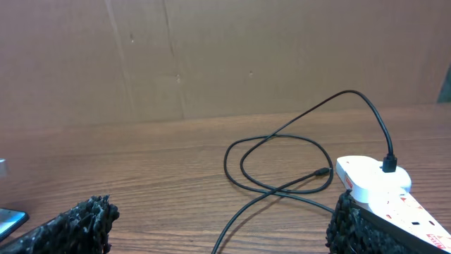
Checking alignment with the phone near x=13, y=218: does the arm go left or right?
Left, that's it.
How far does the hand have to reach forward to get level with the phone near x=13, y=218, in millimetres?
186 millimetres ahead.
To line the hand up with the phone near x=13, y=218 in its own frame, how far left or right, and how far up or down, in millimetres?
The gripper should go 327 millimetres to the left and 205 millimetres down.
